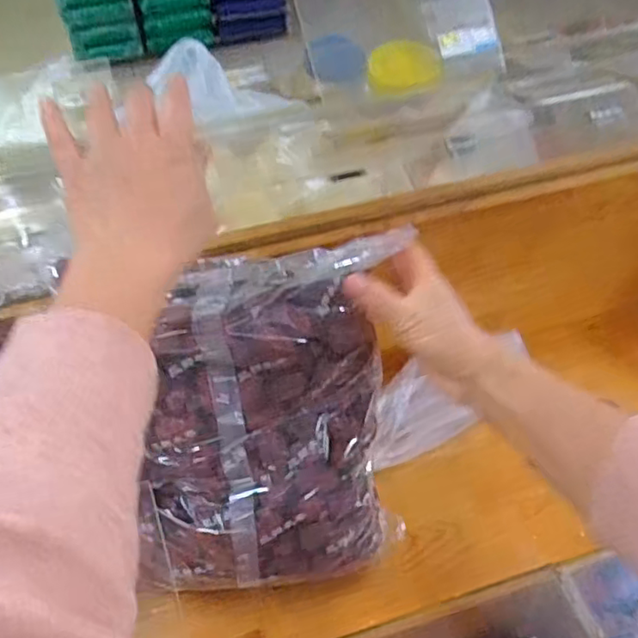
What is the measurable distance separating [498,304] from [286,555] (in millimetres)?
377

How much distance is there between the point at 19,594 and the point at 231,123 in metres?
0.722

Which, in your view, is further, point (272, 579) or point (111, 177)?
point (272, 579)

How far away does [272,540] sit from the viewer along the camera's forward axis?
0.469 meters

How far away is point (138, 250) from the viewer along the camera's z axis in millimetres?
322

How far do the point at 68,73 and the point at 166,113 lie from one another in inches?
40.11

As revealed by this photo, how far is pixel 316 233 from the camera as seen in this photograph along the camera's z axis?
566 millimetres

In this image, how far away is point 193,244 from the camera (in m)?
0.337

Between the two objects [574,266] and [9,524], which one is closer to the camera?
[9,524]

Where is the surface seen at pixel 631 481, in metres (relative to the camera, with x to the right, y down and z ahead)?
(0.163, 0.085, 0.316)

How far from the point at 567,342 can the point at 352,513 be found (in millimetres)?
378

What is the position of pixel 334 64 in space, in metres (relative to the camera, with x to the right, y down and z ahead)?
(0.028, -0.439, 1.047)

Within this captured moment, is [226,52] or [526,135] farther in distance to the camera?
[226,52]

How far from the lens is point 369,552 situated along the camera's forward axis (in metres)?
0.506

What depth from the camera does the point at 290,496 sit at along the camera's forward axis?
468 mm

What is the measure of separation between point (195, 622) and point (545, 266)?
1.662 feet

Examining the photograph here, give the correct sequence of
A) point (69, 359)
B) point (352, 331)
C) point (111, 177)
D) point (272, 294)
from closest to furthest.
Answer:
point (69, 359) → point (111, 177) → point (272, 294) → point (352, 331)

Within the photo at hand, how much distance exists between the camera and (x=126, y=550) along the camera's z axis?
0.211m

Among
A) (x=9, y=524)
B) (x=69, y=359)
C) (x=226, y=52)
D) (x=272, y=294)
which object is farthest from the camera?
(x=226, y=52)

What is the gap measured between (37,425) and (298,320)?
0.249 m

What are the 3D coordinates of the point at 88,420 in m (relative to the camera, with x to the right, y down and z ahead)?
(-0.085, 0.037, 0.224)

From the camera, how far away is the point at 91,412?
227 millimetres

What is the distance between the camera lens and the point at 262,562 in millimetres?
479
